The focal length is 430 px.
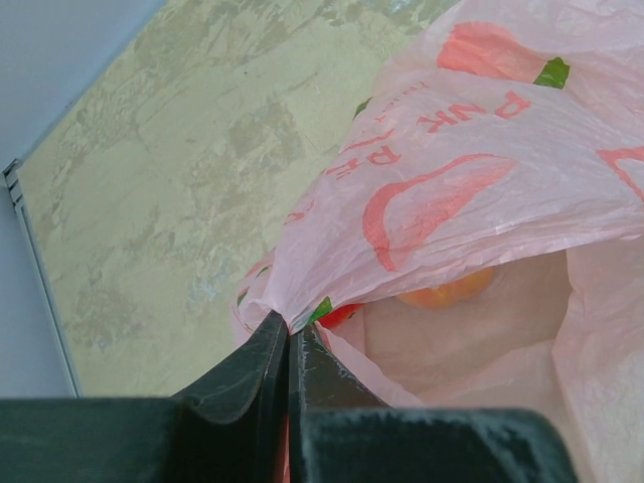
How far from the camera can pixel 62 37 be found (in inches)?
21.13

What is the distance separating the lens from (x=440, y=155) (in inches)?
6.98

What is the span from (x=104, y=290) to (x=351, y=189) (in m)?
0.446

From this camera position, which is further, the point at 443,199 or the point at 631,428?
the point at 631,428

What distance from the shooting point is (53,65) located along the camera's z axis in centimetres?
56.0

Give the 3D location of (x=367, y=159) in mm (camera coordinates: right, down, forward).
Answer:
(20, -35, 188)

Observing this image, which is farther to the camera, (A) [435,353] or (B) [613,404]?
(A) [435,353]

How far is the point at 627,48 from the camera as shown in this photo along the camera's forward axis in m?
0.200

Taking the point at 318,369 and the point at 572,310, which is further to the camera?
the point at 572,310

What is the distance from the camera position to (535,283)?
314mm

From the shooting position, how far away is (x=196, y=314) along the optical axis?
17.51 inches

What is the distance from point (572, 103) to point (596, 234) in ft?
0.284

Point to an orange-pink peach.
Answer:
(446, 291)

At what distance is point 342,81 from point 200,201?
19.2 centimetres

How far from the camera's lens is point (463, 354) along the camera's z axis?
1.076ft

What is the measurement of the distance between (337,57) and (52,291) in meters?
0.459

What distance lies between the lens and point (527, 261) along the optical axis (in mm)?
317

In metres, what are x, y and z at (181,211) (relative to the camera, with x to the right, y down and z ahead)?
(-0.154, -0.032, 0.471)
